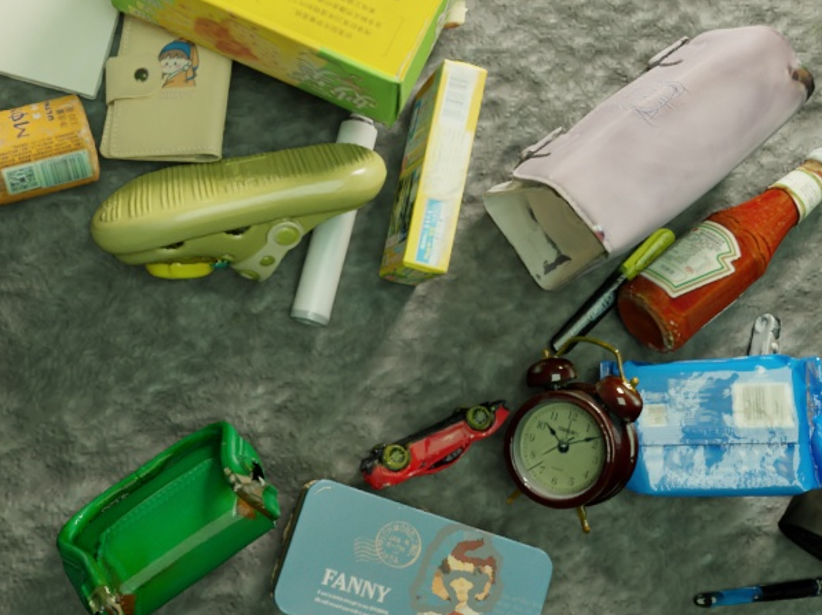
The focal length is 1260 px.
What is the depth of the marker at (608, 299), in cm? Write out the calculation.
Edges: (669, 228), (550, 356)
True span parallel to the image plane ≈ 12.5 cm
Apparent span = √((669 - 550)² + (356 - 228)²) = 175 px
Depth = focal length × true span / apparent span = 1260 × 12.5 / 175 = 90.0 cm
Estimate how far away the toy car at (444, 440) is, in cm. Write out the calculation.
Edges: (362, 480), (509, 412)
True span parallel to the image plane ≈ 10.6 cm
Apparent span = √((509 - 362)² + (480 - 412)²) = 162 px
Depth = focal length × true span / apparent span = 1260 × 10.6 / 162 = 82.4 cm
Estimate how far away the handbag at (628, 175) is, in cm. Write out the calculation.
Edges: (512, 248), (789, 45)
True span parallel to the image plane ≈ 23.2 cm
Apparent span = √((789 - 512)² + (248 - 45)²) = 343 px
Depth = focal length × true span / apparent span = 1260 × 23.2 / 343 = 85.2 cm
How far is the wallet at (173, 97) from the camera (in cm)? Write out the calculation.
Edges: (140, 19), (140, 161)
True span parallel to the image plane ≈ 9.3 cm
Apparent span = 161 - 19 = 142 px
Depth = focal length × true span / apparent span = 1260 × 9.3 / 142 = 82.5 cm
